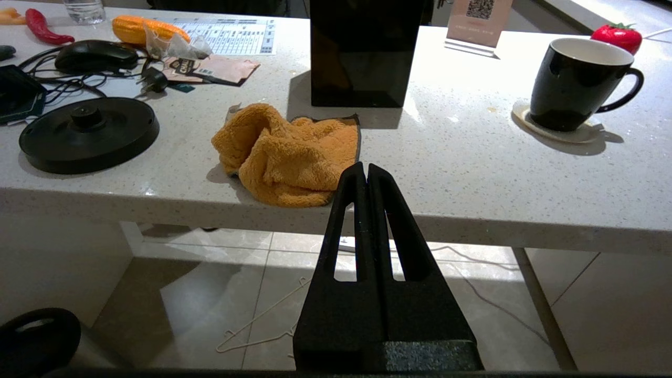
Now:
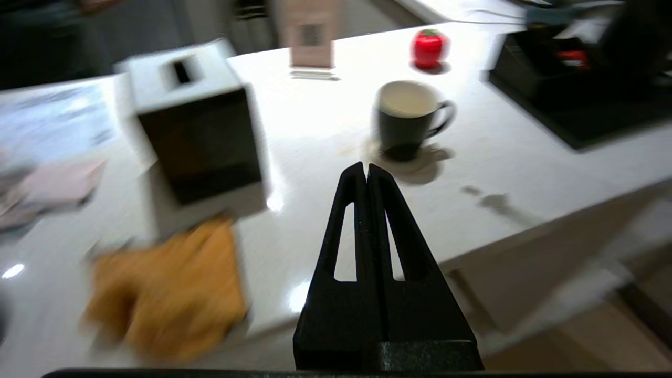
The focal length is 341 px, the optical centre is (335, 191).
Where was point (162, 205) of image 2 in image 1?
[298, 100]
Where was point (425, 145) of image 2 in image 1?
[588, 125]
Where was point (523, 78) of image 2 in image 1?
out of view
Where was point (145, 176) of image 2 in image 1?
[289, 81]
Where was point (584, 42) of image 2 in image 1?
out of view
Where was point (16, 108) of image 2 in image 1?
[211, 22]
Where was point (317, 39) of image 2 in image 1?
[486, 11]
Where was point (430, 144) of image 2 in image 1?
[595, 126]
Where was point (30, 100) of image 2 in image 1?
[222, 20]
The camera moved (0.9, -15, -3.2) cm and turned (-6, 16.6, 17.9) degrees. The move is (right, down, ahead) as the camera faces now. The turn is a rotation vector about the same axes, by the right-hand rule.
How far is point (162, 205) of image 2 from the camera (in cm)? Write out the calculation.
Match in image 1: (298, 100)
Lens distortion: small
Corrected for the turn = (298, 100) rotated by (6, -16.6, -17.9) degrees = (153, 85)
Parallax in y = 85 − 205 = -120 px
Pixels from centre = 85 − 191 = -106 px
Depth = (focal length × move down − pixels from centre × move ahead) / parallax = (341 × (-15) − (-106) × (-3.2)) / (-120) = (-5115 − 339.2) / (-120) = -5454.2 / (-120) = 45.5 cm
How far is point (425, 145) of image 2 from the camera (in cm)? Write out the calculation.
Match in image 1: (588, 125)
Lens distortion: small
Corrected for the turn = (588, 125) rotated by (6, -16.6, -17.9) degrees = (433, 46)
Parallax in y = 46 − 145 = -99 px
Pixels from centre = 46 − 191 = -145 px
Depth = (focal length × move down − pixels from centre × move ahead) / parallax = (341 × (-15) − (-145) × (-3.2)) / (-99) = (-5115 − 464) / (-99) = -5579 / (-99) = 56.4 cm
